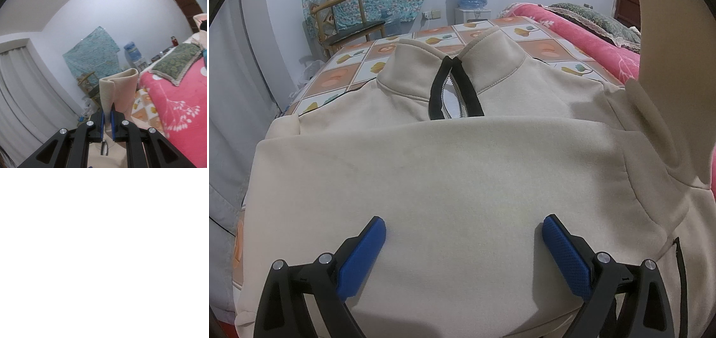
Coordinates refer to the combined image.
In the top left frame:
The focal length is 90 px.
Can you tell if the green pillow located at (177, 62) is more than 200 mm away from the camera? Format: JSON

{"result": true}

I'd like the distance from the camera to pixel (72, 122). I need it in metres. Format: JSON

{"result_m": 1.744}

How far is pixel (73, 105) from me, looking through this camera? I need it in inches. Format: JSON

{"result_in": 76.7}

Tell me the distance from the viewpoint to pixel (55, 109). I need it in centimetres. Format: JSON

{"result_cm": 159.7}

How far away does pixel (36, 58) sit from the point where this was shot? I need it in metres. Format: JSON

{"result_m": 1.534}

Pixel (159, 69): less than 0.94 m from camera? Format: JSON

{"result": true}

